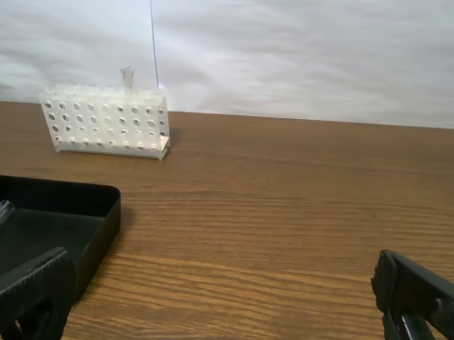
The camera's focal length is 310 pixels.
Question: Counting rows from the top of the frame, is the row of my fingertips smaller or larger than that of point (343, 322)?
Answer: smaller

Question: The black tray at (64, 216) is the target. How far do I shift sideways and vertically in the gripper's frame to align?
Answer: 7 inches left, 6 inches down

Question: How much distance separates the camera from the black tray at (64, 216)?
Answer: 14 inches

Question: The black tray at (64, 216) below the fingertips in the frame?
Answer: no

